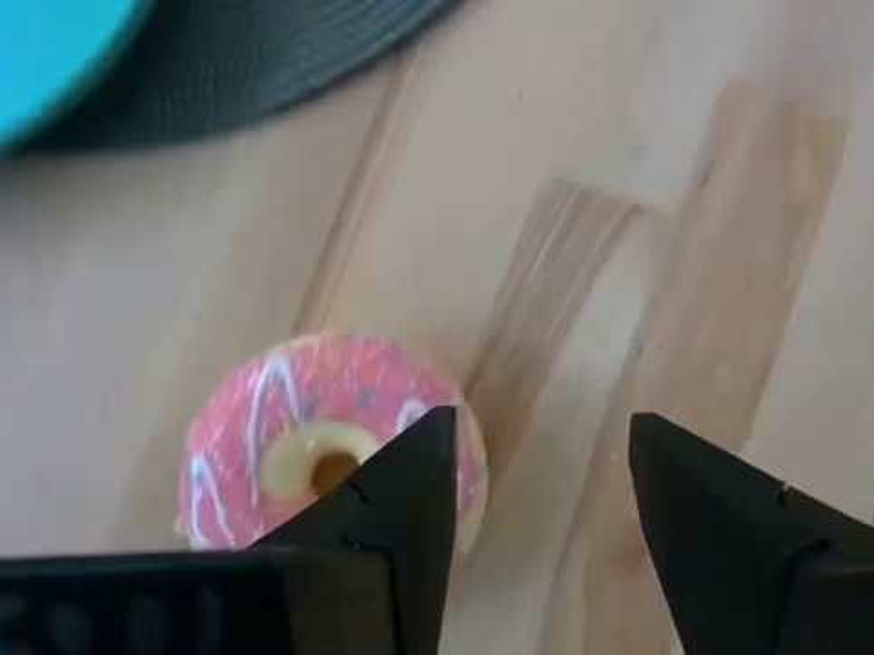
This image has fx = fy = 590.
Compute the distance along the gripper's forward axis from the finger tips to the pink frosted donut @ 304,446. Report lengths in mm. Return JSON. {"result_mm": 36}
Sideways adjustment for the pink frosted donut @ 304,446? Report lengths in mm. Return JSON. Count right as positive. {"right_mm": -60}
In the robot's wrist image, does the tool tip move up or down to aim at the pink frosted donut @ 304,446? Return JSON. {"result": "down"}
